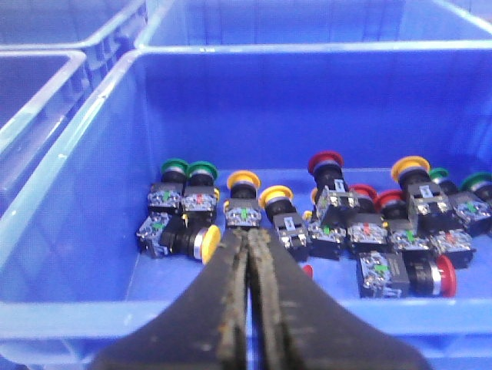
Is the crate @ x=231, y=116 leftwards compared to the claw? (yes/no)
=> yes
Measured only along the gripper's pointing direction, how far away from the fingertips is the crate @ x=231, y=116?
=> Roughly 33.4 cm.
